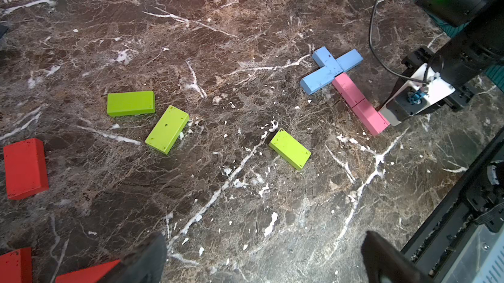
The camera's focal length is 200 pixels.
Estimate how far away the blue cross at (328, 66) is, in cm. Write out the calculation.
Real span ≈ 6.2 cm
Opposite edges: (317, 49), (335, 77)
Span in the image = √((335 - 317)² + (77 - 49)²) = 33 px
Depth = focal length · real span / span in the image = 200 · 6.2 / 33 = 37.6 cm
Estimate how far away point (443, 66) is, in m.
0.27
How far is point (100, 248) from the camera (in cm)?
23.4
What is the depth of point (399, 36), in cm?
48.8
